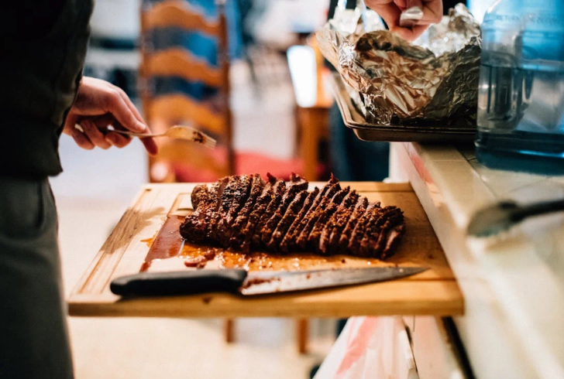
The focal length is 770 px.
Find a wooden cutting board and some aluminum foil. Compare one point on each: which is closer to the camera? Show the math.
Wooden cutting board: at (325, 302), depth ≈ 76.4 cm
Aluminum foil: at (409, 69), depth ≈ 89.9 cm
Depths: 76.4 < 89.9
Closer: wooden cutting board
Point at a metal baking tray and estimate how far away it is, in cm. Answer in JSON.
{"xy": [393, 130], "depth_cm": 91.8}
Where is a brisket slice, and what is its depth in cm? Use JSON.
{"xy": [256, 215], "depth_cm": 88.5}
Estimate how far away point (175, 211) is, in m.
0.96
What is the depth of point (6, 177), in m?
0.74
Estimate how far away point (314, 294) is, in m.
0.78
